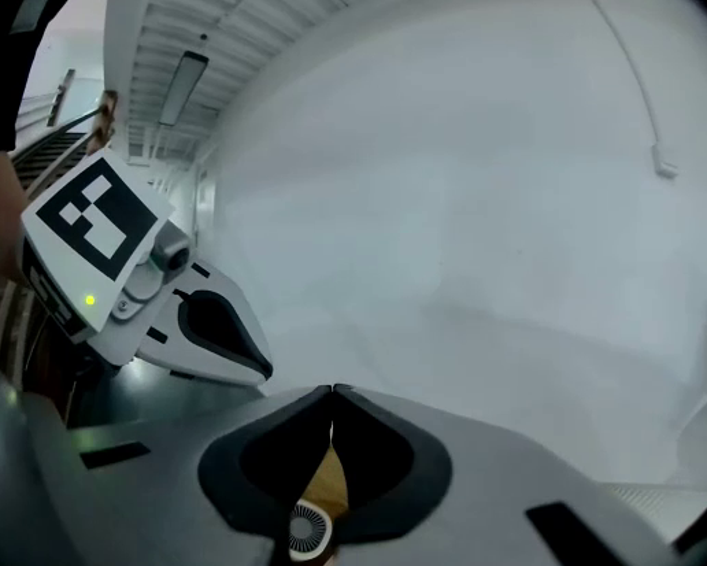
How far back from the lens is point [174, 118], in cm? Estimated at 137.9cm.
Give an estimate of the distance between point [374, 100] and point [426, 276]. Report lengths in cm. It's about 90.1cm.
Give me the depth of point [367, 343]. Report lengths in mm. About 882mm from the camera.
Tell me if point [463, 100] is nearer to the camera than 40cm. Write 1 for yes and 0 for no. 0
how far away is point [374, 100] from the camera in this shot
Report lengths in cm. The camera is 83.0cm from point [374, 100].
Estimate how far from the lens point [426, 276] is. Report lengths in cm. I'd say 76.9cm.
